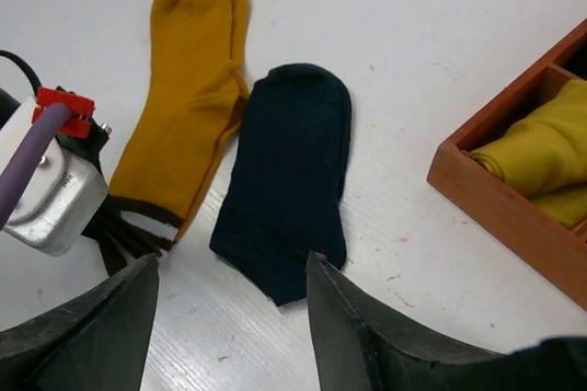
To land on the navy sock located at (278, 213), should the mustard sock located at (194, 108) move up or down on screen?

down

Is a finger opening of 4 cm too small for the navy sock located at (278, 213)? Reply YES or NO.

YES

